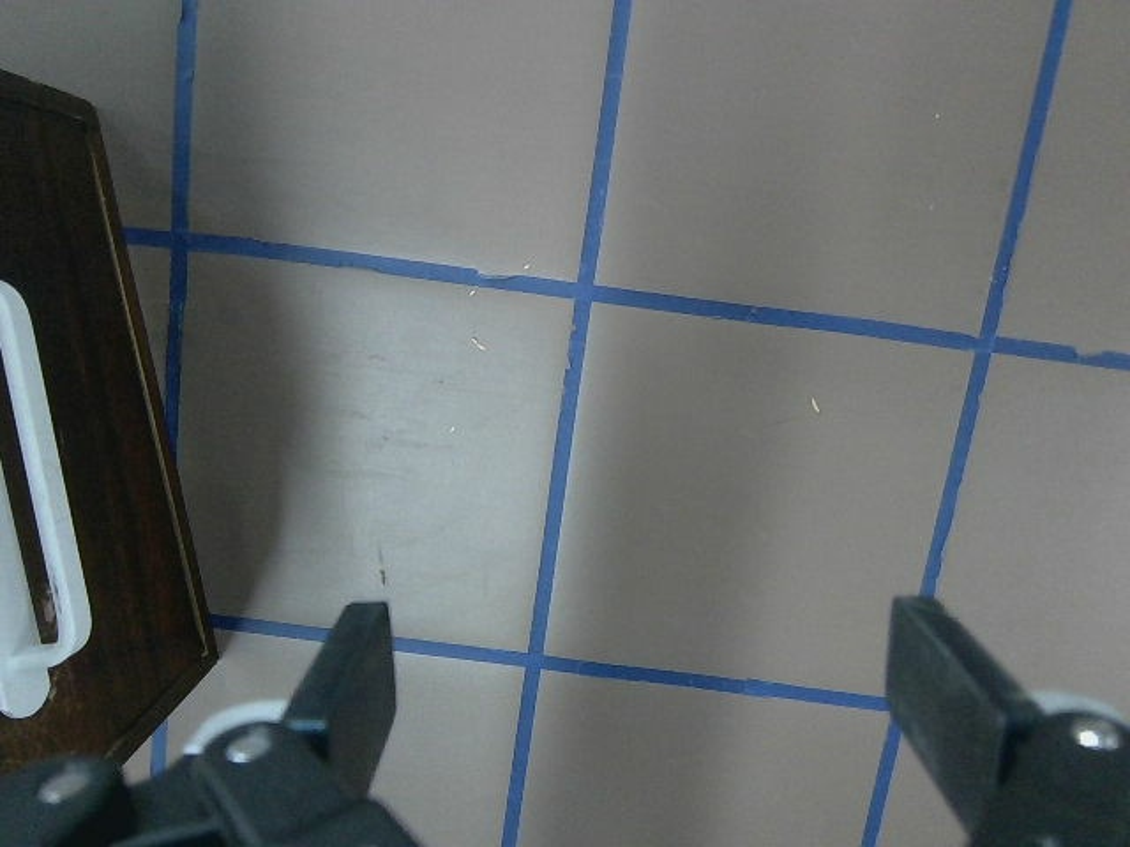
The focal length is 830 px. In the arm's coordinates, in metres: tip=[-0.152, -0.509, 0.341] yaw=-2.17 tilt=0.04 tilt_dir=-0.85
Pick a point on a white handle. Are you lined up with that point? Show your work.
White handle: pixel (25, 660)
Where the gripper would land: (606, 391)
Gap right in the image ≈ -0.248 m
Gap up in the image ≈ -0.087 m
Image right, in the arm's axes = (cos(yaw), sin(yaw)) = (cos(-2.17), sin(-2.17)) = (-0.564, -0.826)
Image up, in the arm's axes = (-sin(yaw), cos(yaw)) = (0.826, -0.564)
Move = gap right × image right + gap up × image up = -0.248 × (-0.564, -0.826) + (-0.087) × (0.826, -0.564) = (0.068, 0.254) m
Target = tip + move = (-0.152, -0.509) + (0.068, 0.254) = (-0.084, -0.255) m
Length of the move = √(0.068² + 0.254²) = 0.263 m
Lined up (within 0.02 m)? 0.263 ≥ 0.02, so no
